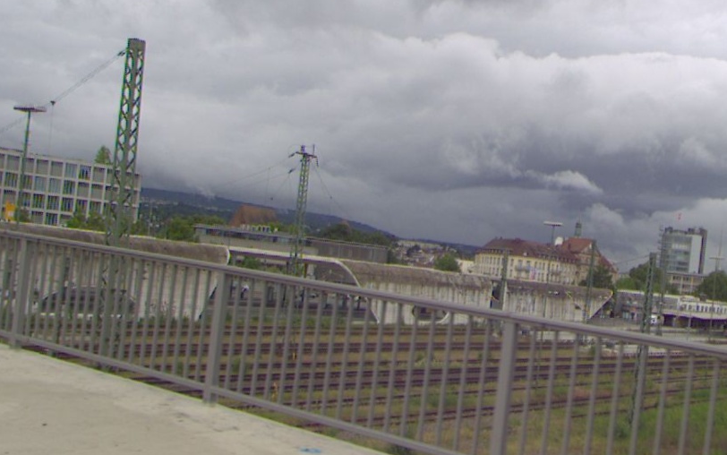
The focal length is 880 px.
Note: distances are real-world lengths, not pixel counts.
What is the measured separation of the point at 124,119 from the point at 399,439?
19041mm

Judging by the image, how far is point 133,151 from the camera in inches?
1120

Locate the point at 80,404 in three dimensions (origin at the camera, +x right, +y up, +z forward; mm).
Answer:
(-2070, -1281, 6993)

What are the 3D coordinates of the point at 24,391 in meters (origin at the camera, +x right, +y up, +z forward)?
(-2.55, -1.23, 7.27)

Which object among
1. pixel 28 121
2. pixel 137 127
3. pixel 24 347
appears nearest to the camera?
pixel 24 347

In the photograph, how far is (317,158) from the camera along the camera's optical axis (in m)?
75.1

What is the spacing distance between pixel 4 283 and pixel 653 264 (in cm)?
5104

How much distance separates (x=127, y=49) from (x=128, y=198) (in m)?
4.29

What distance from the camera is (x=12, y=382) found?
7600 millimetres

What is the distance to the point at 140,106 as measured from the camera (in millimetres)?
28396

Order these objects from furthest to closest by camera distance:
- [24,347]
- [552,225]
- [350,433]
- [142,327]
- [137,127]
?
[552,225], [350,433], [137,127], [24,347], [142,327]

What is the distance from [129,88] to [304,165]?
4592 centimetres

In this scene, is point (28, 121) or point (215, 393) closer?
point (215, 393)

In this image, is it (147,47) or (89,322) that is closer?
(89,322)

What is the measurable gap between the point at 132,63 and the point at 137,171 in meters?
3.09

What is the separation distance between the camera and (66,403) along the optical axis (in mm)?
6990

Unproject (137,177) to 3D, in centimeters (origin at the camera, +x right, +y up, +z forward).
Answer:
(-669, 141, 2855)

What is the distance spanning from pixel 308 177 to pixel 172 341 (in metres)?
67.6

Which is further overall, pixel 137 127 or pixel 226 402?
pixel 137 127

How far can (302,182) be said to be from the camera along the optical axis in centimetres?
7426

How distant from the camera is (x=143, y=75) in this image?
28541 millimetres

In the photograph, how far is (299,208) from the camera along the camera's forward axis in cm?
7420

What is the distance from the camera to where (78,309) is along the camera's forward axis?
759 centimetres
